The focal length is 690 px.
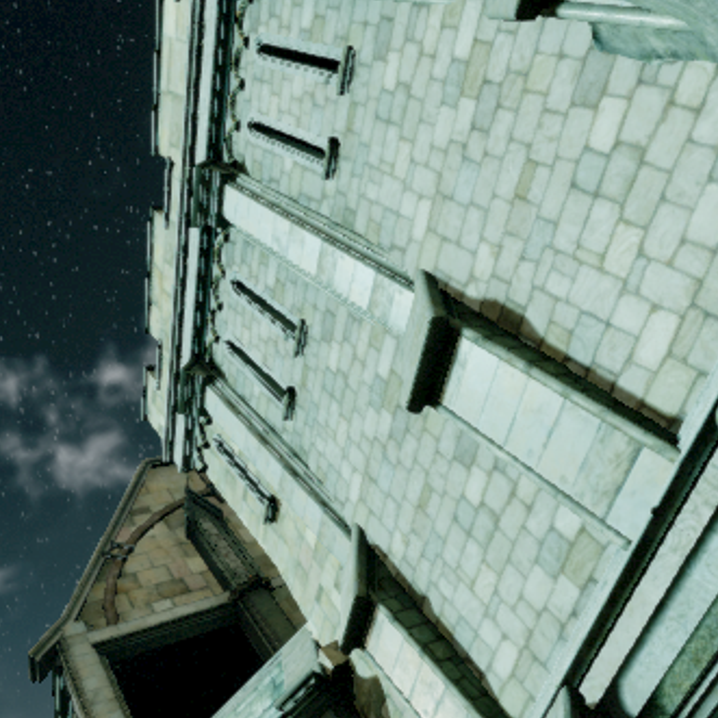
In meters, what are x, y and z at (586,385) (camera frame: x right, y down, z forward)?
(1.74, 0.24, 5.81)

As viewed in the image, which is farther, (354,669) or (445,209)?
(354,669)

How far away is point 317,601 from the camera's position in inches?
395

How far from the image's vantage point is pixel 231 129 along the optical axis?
10.7 metres

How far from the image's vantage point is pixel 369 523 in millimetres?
8694

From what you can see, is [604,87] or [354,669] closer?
[604,87]

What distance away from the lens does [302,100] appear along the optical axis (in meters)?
9.27

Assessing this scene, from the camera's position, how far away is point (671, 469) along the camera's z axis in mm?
5029

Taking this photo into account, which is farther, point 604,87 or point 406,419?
point 406,419

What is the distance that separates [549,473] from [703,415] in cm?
133

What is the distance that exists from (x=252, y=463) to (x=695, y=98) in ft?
25.2

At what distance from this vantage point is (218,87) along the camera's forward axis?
1066cm

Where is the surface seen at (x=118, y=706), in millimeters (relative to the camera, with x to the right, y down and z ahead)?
(-4721, 6817, 12367)

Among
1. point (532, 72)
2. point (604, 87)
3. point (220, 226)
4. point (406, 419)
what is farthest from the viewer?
point (220, 226)

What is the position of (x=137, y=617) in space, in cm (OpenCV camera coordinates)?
(-507, 591, 1474)

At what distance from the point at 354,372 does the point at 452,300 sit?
6.88 feet

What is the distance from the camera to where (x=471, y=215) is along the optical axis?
693 cm

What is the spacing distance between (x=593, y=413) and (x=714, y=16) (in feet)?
8.15

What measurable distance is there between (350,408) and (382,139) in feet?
10.3

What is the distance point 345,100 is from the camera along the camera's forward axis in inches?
338

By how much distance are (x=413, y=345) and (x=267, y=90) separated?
4891 millimetres

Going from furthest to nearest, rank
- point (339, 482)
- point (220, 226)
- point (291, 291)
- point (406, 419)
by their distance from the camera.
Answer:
point (220, 226) → point (291, 291) → point (339, 482) → point (406, 419)

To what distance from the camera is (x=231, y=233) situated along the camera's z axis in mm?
11165
